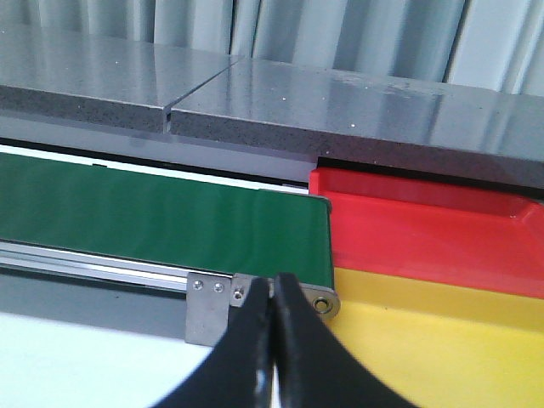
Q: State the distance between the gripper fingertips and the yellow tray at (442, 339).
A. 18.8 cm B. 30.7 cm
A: B. 30.7 cm
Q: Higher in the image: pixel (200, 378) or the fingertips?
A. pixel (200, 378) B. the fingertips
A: B. the fingertips
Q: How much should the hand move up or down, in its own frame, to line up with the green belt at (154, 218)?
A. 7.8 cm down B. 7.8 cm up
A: A. 7.8 cm down
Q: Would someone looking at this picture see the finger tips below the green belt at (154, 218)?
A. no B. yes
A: B. yes
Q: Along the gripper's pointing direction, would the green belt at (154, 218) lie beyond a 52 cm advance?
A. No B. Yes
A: A. No
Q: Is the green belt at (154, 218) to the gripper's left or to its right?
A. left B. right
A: A. left
